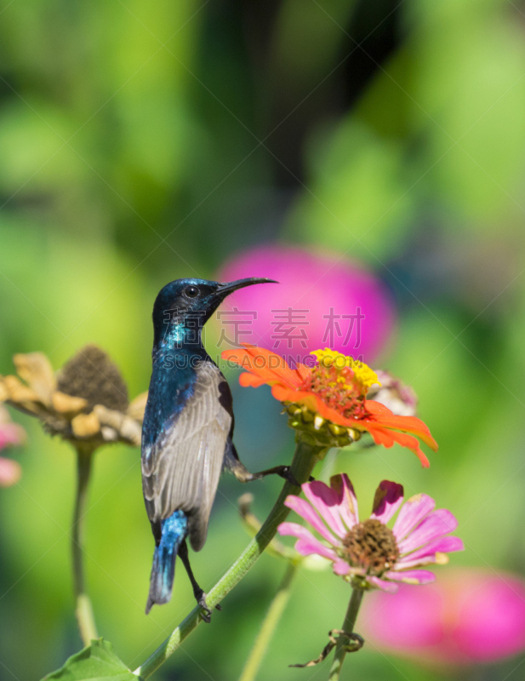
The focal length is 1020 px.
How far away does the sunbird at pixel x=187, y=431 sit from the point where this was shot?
269 mm
